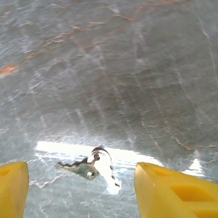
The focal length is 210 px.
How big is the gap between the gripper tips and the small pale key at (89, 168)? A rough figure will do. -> Around 43 mm
